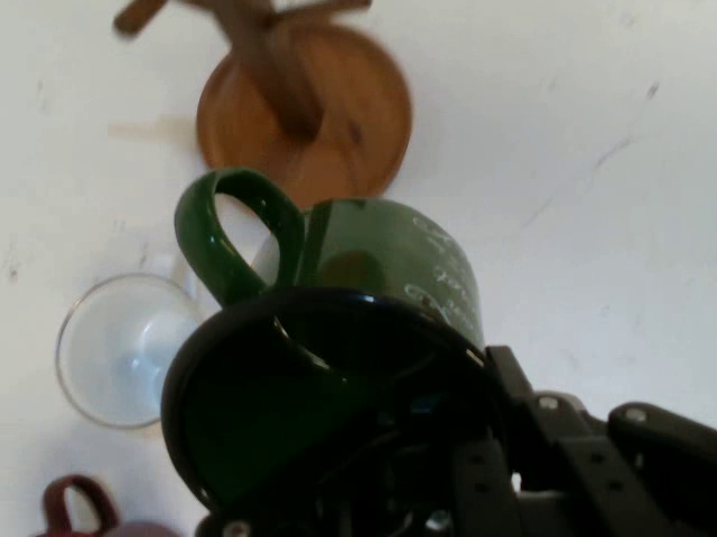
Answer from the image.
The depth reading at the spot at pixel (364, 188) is 46 centimeters.
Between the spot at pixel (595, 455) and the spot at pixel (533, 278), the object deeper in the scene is the spot at pixel (533, 278).
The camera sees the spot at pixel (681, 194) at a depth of 43 centimeters.
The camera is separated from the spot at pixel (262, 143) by 47 centimeters.
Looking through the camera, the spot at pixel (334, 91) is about 48 centimeters away.
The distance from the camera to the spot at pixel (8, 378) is 47 centimeters.
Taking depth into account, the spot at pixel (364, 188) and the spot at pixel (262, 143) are 8 centimeters apart.
